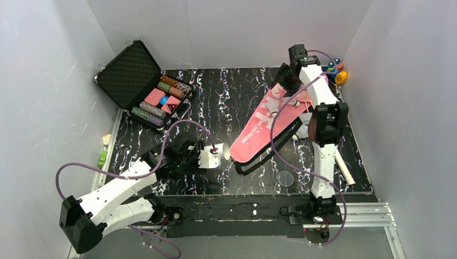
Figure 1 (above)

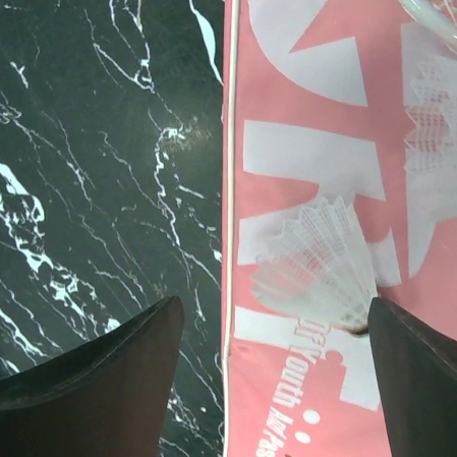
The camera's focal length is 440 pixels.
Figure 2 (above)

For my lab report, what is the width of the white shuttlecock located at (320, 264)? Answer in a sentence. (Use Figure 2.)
The physical width of the white shuttlecock located at (320, 264) comes out to 6 centimeters.
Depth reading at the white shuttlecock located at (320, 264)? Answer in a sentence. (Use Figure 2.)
The white shuttlecock located at (320, 264) lies at roughly 24 centimeters from the camera.
